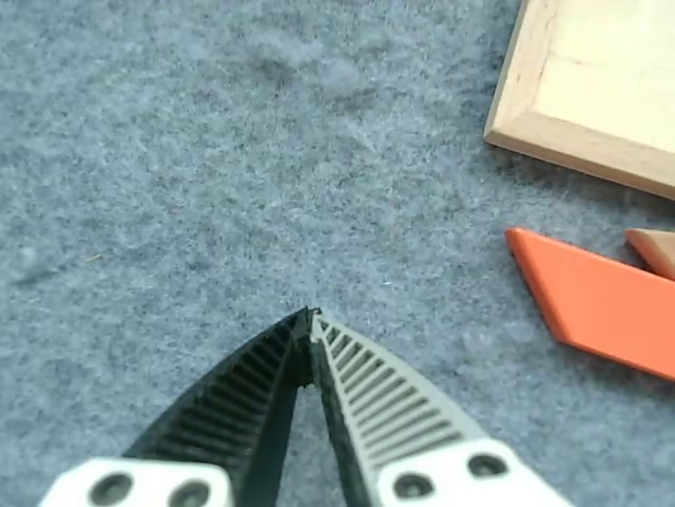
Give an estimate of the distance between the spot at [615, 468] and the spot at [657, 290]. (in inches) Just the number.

2.0

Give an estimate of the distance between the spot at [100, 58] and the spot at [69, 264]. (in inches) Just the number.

2.4

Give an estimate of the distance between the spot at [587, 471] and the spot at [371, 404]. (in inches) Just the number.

3.2

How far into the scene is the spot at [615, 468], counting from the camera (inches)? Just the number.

5.2

